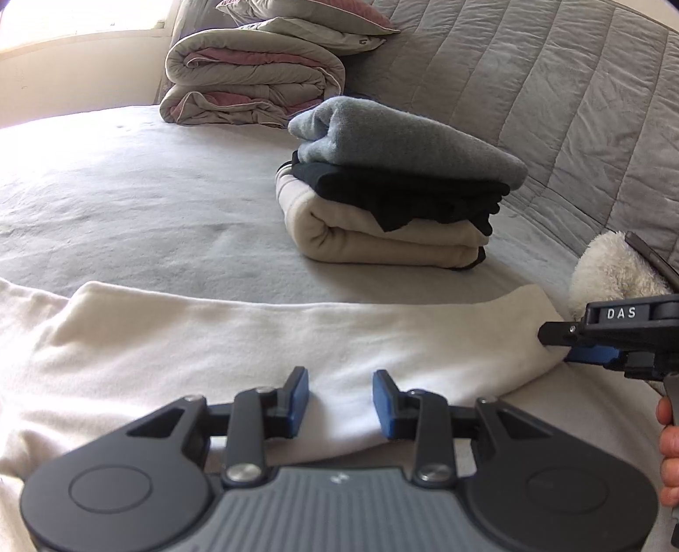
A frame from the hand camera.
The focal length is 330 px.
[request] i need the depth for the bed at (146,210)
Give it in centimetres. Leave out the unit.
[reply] 27.0
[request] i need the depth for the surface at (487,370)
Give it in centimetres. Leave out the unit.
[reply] 18.5
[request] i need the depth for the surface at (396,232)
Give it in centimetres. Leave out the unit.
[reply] 25.9
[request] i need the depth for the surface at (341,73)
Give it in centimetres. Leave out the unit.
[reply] 82.7
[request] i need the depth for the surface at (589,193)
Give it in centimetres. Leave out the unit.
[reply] 45.1
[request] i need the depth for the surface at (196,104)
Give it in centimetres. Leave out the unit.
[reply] 68.7
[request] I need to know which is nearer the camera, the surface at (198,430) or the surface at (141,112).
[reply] surface at (198,430)
